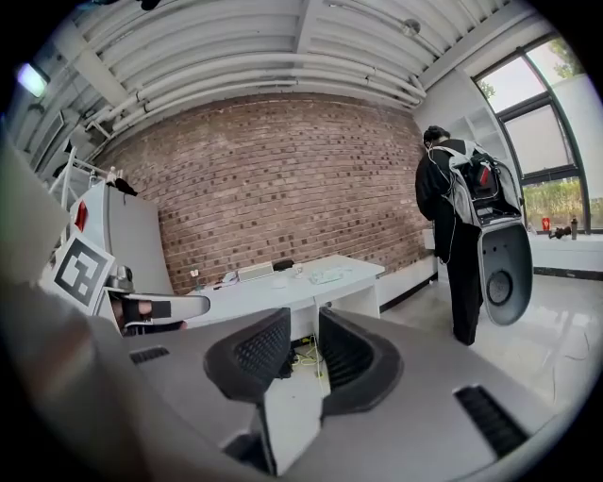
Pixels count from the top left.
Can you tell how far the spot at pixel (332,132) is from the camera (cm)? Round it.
122

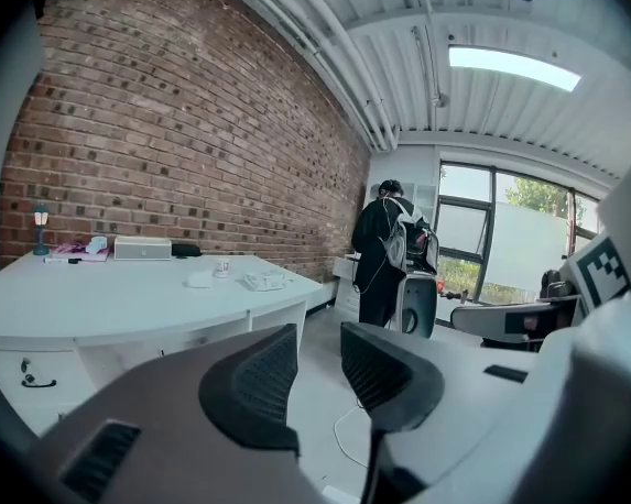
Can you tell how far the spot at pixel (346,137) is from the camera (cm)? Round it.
180

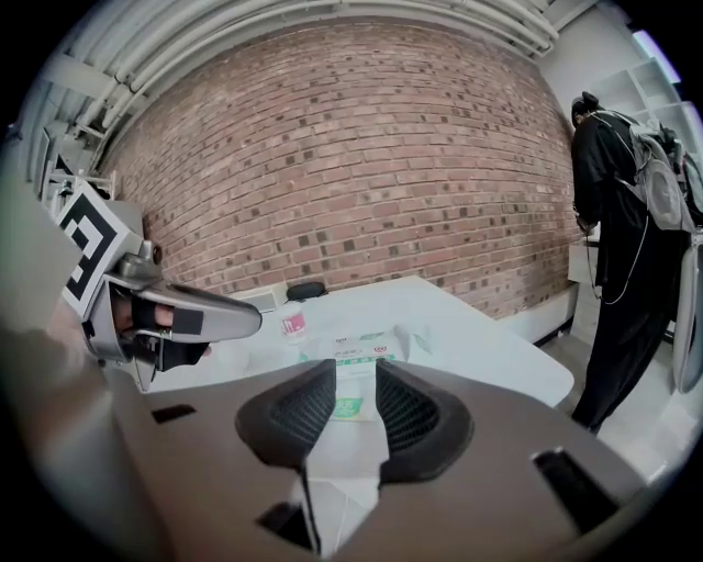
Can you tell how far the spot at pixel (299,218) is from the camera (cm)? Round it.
63

